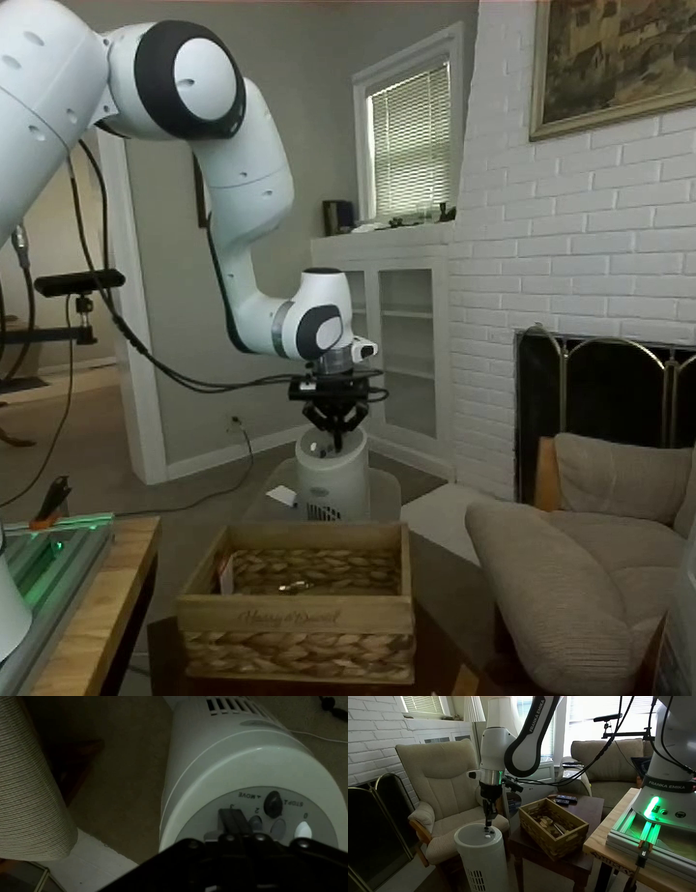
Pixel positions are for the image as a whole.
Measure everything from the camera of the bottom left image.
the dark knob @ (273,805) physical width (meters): 0.013
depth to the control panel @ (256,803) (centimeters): 17.6
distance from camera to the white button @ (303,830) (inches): 7.2
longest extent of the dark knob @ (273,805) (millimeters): 19
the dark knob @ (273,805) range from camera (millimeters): 174
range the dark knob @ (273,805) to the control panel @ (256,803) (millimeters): 11
